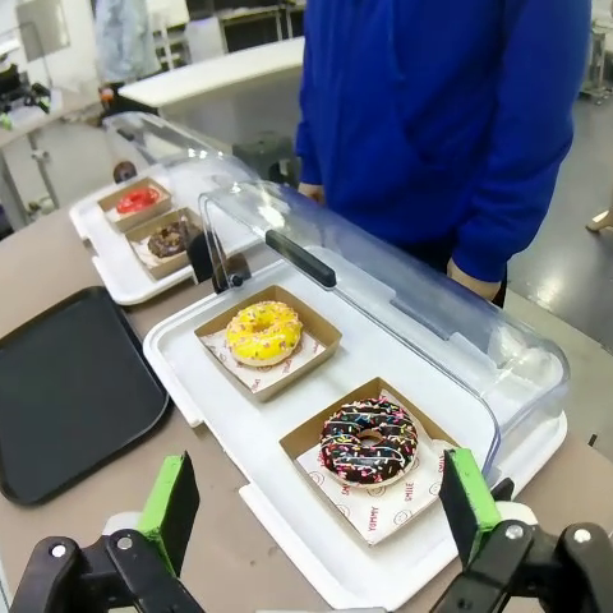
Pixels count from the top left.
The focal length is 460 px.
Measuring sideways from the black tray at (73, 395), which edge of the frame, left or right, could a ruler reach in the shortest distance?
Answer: left
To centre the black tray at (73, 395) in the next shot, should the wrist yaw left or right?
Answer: left
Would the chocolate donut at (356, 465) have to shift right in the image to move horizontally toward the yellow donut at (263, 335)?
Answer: no
